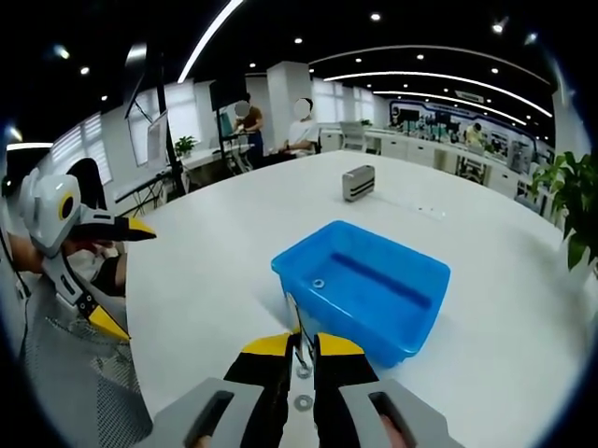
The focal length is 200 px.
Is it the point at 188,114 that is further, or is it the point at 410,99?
the point at 410,99

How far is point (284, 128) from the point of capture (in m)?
3.16

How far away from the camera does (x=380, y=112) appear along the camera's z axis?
180.69 inches

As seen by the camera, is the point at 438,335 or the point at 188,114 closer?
the point at 438,335

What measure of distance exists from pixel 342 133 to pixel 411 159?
103.8 cm

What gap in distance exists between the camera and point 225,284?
259 mm

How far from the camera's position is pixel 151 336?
176 mm

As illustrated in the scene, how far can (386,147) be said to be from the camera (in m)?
2.21

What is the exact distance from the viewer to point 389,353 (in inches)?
5.29

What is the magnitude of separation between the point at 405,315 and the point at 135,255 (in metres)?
0.52

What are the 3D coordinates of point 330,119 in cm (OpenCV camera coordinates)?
(73.1, -298.8, 438.4)

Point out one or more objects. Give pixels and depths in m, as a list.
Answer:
- small grey box (357, 182): 0.430 m
- blue container (374, 290): 0.227 m

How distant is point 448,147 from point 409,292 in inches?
101.26

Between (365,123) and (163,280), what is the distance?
501.6 cm

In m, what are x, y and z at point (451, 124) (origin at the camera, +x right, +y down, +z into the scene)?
(3.301, -2.471, 2.866)

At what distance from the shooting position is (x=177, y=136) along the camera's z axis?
3.04 m

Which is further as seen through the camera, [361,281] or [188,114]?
[188,114]

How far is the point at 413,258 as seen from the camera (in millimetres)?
204
